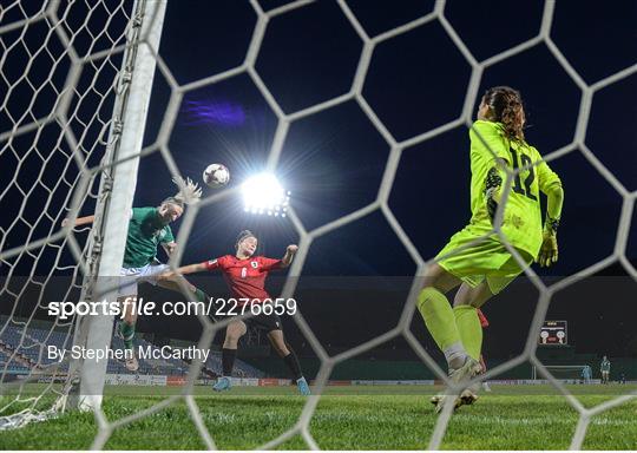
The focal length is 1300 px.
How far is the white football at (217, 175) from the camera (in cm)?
621.1
